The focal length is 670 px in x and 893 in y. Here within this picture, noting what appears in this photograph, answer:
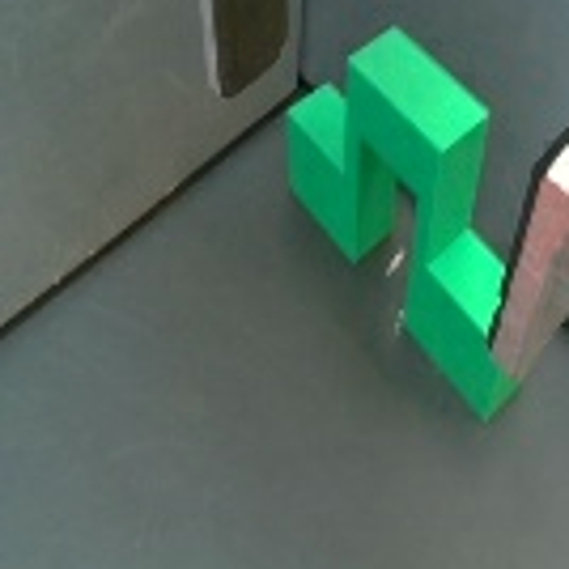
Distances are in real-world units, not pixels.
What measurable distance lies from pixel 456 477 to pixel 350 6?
23.4 cm

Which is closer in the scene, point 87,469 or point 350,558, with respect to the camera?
point 350,558

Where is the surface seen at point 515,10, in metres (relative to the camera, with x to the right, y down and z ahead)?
(0.128, -0.113, 0.362)

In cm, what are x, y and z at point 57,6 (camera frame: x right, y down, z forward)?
(-12.1, -11.2, 36.7)

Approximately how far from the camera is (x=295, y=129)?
37.3cm

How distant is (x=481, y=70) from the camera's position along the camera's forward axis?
0.37 m

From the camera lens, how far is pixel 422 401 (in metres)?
0.33

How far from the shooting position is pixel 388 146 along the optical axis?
0.999 feet

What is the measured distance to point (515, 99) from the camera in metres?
0.36

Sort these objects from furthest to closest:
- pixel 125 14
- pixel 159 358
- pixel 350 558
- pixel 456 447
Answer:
pixel 125 14, pixel 159 358, pixel 456 447, pixel 350 558

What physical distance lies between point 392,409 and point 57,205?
197 mm

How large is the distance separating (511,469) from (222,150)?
22.7 cm

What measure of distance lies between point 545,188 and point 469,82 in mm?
288

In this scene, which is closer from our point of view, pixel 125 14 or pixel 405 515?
pixel 405 515

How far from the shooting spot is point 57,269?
14.48 inches

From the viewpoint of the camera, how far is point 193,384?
34.3 cm

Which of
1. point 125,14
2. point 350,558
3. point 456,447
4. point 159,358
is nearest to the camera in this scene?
point 350,558

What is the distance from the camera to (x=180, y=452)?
324mm

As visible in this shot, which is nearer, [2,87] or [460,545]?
[460,545]

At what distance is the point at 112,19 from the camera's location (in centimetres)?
38.1

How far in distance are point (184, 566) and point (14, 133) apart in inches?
7.52

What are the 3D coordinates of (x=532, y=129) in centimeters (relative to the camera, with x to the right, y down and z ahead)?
(13.5, -6.3, 35.4)

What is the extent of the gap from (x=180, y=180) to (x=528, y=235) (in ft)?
1.01
